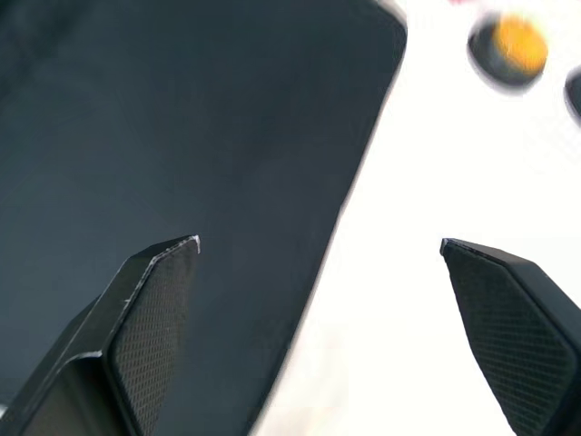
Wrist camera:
Where along the depth axis is the surface at (153, 320), counting from the camera? Answer in mm.
Answer: 71 millimetres.
Give me the direct distance from the surface at (398, 222) to the surface at (175, 322). Answer in mm.
Answer: They're about 226 millimetres apart.
Let me check the distance from the surface at (153, 320) to the surface at (271, 413). Answer in mm.
Answer: That's roughly 164 millimetres.
Farther one, the surface at (271, 413) or the surface at (175, 322)?
Answer: The surface at (271, 413) is deeper.
